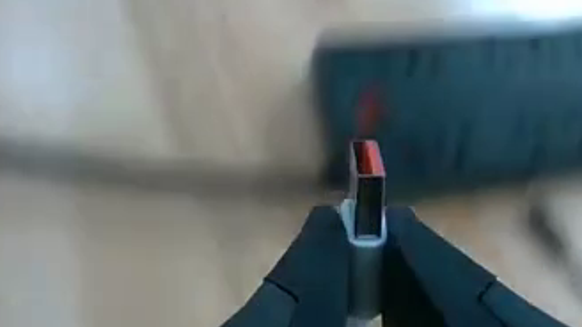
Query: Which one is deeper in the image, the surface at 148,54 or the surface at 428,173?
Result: The surface at 148,54
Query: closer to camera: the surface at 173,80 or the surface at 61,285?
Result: The surface at 61,285
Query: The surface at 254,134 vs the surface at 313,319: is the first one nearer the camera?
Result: No
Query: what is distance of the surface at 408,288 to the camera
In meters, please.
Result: 0.08 meters
